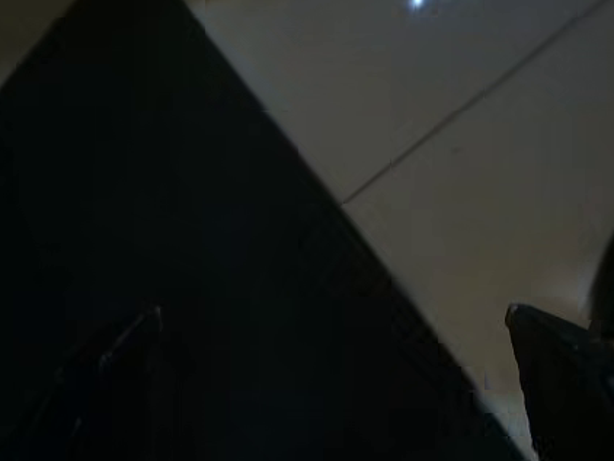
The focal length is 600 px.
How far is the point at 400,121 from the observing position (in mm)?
643

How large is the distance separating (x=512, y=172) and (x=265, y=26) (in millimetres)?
311

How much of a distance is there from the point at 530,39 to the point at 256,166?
12.27 inches

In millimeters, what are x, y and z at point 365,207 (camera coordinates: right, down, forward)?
(64, -25, 654)

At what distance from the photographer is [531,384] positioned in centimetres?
10.0

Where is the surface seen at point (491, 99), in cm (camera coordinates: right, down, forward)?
(18.9, -13.4, 62.2)

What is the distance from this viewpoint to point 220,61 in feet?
2.242

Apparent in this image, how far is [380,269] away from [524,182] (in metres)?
0.174

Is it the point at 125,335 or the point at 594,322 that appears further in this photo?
the point at 594,322

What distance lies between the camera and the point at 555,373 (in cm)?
9.1

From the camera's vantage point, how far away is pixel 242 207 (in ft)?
2.230

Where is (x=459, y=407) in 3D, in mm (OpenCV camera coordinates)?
(163, 191, 627)

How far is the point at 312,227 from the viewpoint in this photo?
0.664 meters

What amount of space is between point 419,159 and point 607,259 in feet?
0.704

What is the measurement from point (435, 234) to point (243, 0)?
334 mm

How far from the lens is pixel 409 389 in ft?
2.097

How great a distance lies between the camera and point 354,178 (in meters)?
0.656

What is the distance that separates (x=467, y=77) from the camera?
0.626m

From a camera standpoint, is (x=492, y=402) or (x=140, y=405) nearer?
(x=140, y=405)

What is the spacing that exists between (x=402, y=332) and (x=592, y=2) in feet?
1.234

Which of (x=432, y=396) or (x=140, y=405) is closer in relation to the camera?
(x=140, y=405)
